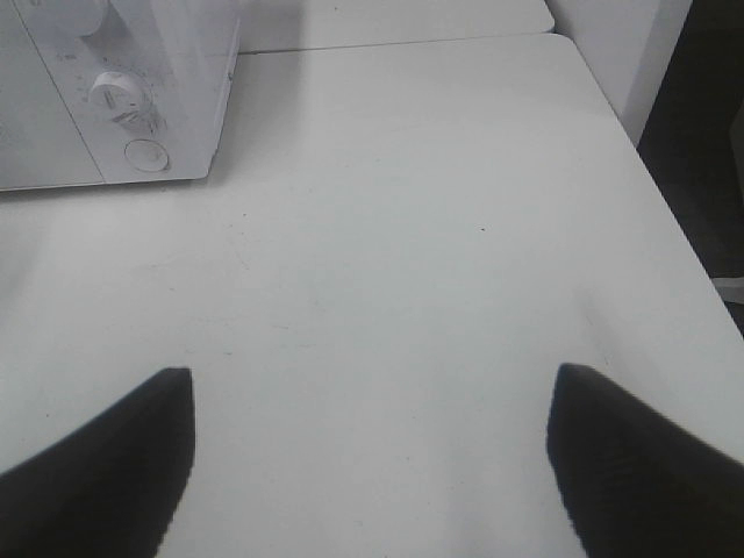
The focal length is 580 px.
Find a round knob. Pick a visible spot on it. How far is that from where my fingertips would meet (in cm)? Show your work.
Where the fingertips would meet: at (372, 406), depth ≈ 12.0 cm
Round knob: at (117, 92), depth ≈ 44.0 cm
Ahead = object depth − fingertip depth = 44.0 − 12.0 = 32.0 cm
Right of the fingertips ≈ -19.1 cm
Down from the fingertips ≈ -15.4 cm
Total distance = √(ahead² + right² + down²) = √(32.0² + (-19.1)² + (-15.4)²) = 40.3 cm
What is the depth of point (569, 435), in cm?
11.0
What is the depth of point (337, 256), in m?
0.48
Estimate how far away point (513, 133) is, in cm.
58.1
